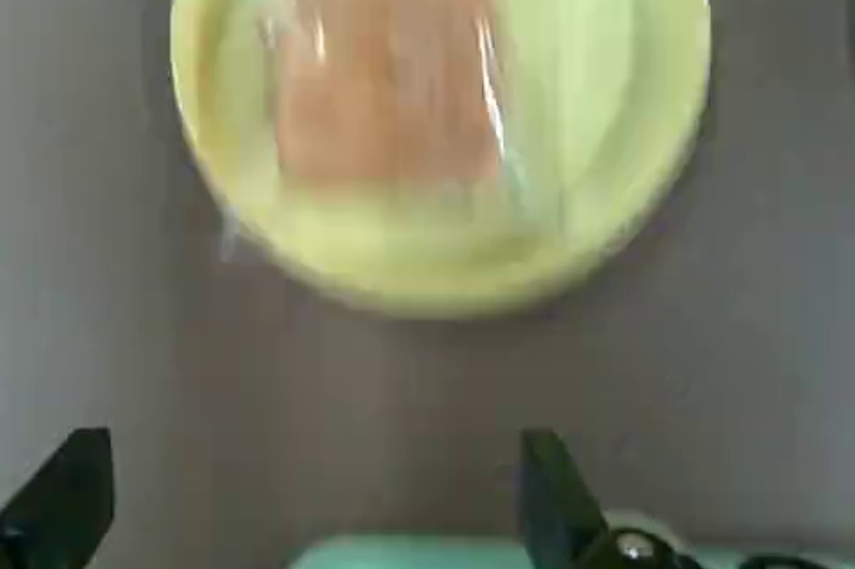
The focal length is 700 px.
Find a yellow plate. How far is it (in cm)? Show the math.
Location: (639, 47)
Endpoints: (170, 47), (709, 47)
Size in pixels = 709 - 170 = 539 px
Real size ≈ 18.9 cm
Distance = focal length × real size / size in pixels = 700 × 18.9 / 539 = 24.5 cm
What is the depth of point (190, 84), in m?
0.26
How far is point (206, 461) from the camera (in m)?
0.28
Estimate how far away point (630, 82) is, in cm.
24.4
